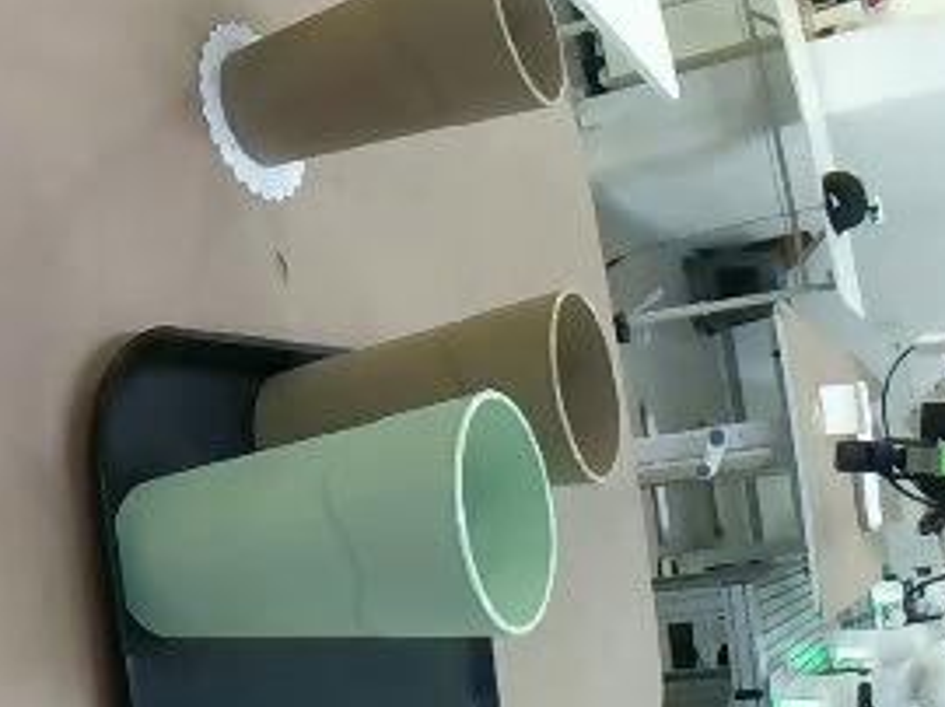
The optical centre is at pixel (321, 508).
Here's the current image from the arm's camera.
Determine the 3D coordinates of the mint green cup in the camera frame, defined as x right, y up, z backward, and express them in cm.
Answer: 2.9, -0.9, -42.0
